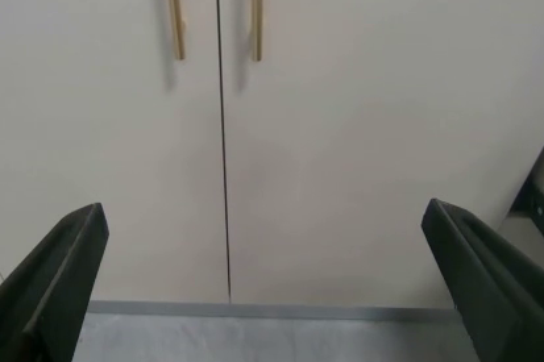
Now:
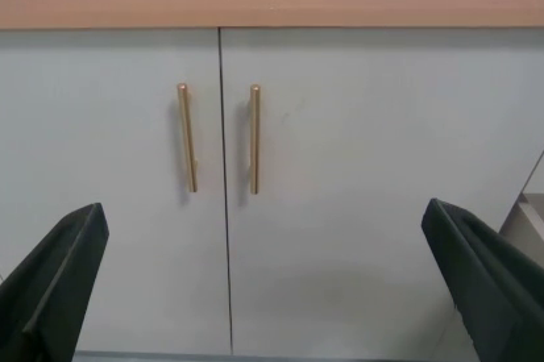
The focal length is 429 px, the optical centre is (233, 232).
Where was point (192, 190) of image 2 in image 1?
[179, 57]
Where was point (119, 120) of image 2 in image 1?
out of view
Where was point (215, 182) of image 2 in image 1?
[207, 52]
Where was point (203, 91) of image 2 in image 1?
out of view
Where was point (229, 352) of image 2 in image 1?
[227, 300]
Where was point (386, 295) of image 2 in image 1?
[411, 219]
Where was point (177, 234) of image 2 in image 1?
[162, 133]
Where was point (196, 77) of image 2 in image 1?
out of view
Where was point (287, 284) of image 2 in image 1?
[295, 204]
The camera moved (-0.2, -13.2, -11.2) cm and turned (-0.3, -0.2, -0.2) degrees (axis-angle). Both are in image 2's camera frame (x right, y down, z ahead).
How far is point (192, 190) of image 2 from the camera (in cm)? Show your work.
In image 1: (179, 57)
Lens distortion: small
Without the rotation = (179, 57) rotated by (0.3, 0.2, 0.2) degrees = (181, 54)
Shift in y = 54 - 190 = -136 px
Pixels from centre = 54 - 232 = -178 px
Depth = (focal length * move down - pixels from centre * move ahead) / shift = (429 * (-13.2) - (-178) * (-11.2)) / (-136) = (-5662.8 - 1993.6) / (-136) = -7656.4 / (-136) = 56.3 cm
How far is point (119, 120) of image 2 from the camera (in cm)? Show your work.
In image 1: out of view, so can't triangulate
Depth by eye ~ 51.8 cm
